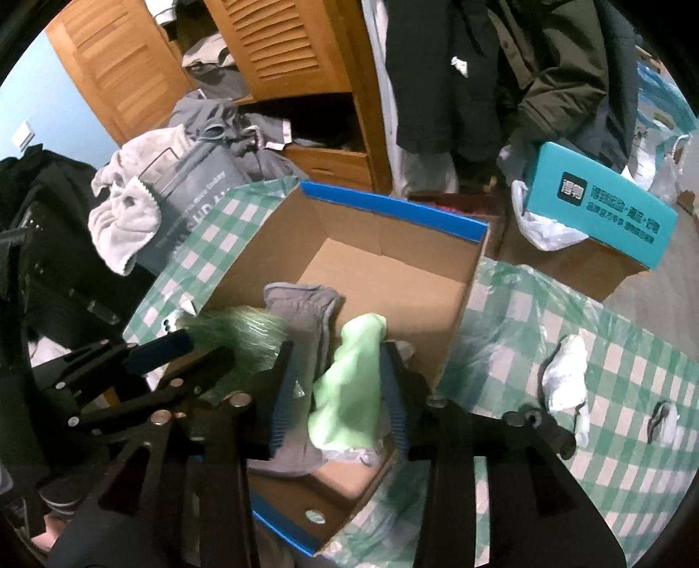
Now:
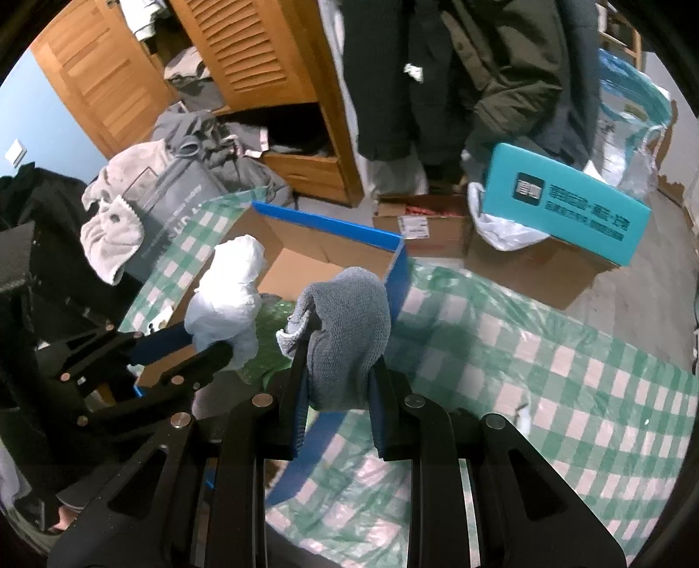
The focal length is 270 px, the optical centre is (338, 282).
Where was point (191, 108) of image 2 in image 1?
[210, 96]
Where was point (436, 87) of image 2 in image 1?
[483, 82]
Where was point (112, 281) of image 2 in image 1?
[122, 271]
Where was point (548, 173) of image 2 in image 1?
[590, 174]
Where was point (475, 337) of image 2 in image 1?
[541, 336]
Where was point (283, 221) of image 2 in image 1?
[339, 205]
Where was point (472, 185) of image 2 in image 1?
[516, 183]
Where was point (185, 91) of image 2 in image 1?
[203, 80]
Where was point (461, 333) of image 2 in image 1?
[529, 331]
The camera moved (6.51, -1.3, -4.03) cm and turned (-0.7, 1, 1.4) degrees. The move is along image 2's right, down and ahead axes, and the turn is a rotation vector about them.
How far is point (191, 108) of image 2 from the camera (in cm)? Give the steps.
Same point in image 1: (210, 96)
Lens distortion: too large to triangulate
Depth ≈ 86.7 cm
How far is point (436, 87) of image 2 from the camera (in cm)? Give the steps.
Same point in image 1: (483, 82)
Lens distortion: too large to triangulate
Depth ≈ 36.4 cm
